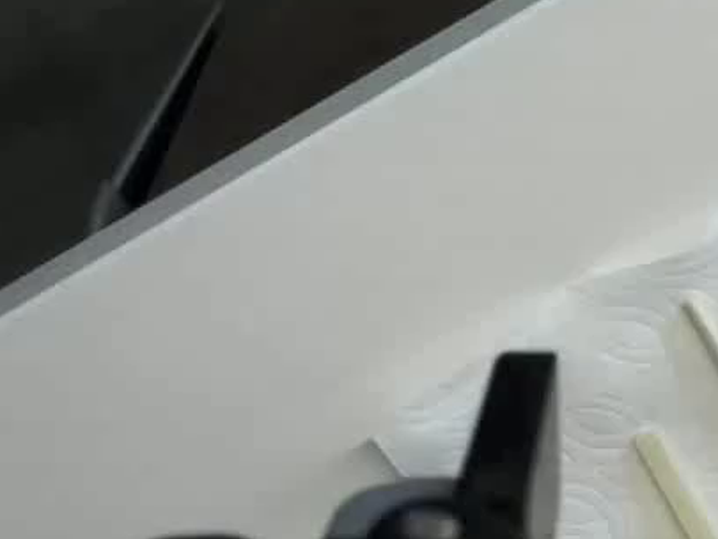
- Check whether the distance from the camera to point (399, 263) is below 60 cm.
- yes
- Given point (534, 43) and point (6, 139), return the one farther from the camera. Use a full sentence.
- Between point (534, 43) and point (6, 139), the one lying at greater depth is point (6, 139).
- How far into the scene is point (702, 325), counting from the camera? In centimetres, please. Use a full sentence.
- The estimated depth of point (702, 325) from the camera is 46.6 cm.
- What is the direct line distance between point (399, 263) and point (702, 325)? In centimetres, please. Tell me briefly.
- Straight-line distance, point (399, 263) to point (702, 325): 11.3 cm.
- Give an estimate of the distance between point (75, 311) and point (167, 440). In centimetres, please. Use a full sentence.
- The distance from point (75, 311) to point (167, 440) is 5.5 cm.
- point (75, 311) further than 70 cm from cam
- no
